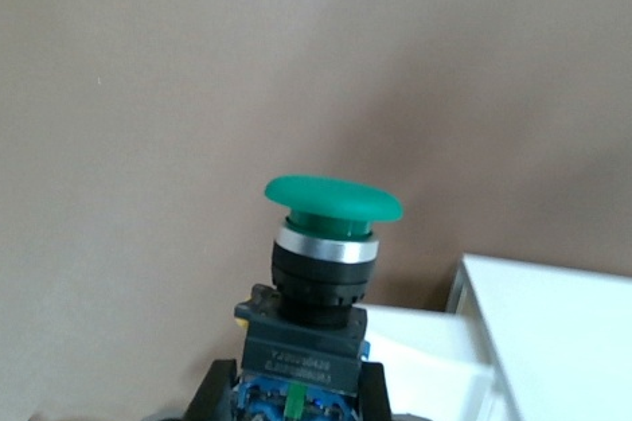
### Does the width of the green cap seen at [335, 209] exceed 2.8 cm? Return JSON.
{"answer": false}

